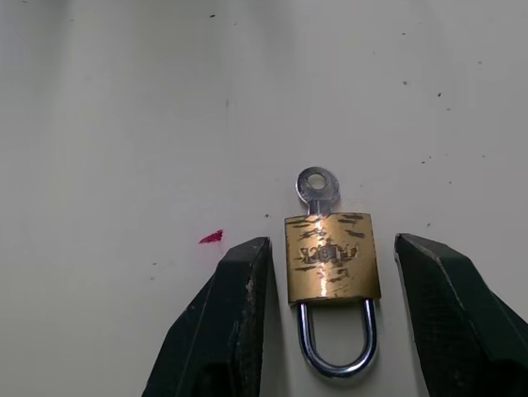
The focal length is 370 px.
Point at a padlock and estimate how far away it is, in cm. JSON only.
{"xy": [331, 254], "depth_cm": 9.6}
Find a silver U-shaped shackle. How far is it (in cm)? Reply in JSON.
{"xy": [321, 199], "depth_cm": 10.8}
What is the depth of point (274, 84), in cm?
12.9
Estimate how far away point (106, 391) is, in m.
0.089
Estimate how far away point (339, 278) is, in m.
0.094
